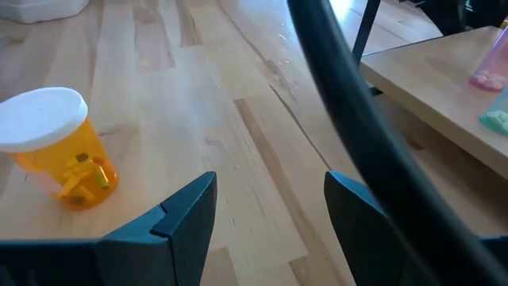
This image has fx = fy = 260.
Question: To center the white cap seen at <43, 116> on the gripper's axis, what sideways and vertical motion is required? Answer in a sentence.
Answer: Before approaching the white cap seen at <43, 116>, the arm must first move 0.119 m left and 0.022 m up.

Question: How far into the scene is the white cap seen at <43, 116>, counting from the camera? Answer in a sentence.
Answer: The camera sees the white cap seen at <43, 116> at a depth of 0.133 m.

